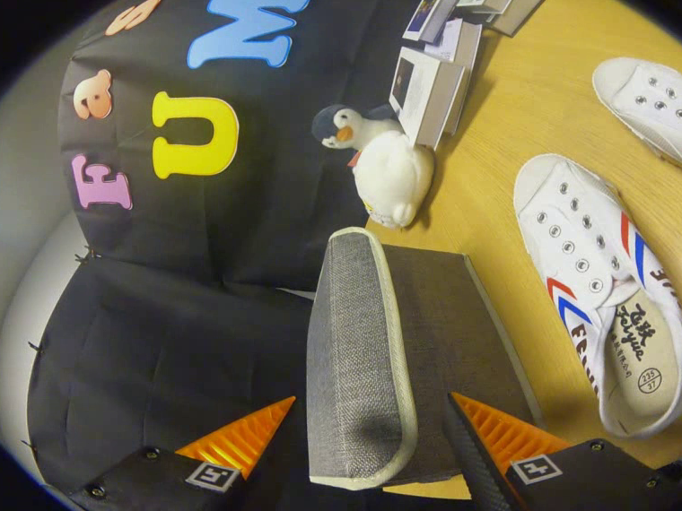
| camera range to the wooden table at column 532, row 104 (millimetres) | 242 |
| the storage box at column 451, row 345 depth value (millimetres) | 232 |
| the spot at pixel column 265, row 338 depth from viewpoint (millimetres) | 1042 |
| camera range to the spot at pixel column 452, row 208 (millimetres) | 413 |
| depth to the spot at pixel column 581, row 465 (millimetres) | 41 |
